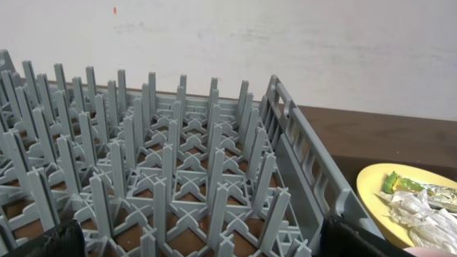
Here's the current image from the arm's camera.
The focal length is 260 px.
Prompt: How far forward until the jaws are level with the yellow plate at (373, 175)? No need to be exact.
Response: 25 centimetres more.

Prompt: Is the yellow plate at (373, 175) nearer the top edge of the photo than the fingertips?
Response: Yes.

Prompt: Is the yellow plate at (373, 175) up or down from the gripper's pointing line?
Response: It's down.

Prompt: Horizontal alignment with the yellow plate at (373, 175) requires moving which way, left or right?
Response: I'd say right.

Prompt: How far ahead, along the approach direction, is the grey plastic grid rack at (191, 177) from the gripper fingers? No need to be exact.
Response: The grey plastic grid rack at (191, 177): 22 centimetres.

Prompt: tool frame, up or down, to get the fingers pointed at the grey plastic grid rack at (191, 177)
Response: Shift down.

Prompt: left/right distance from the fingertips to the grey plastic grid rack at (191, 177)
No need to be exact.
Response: 1 centimetre left, approximately.

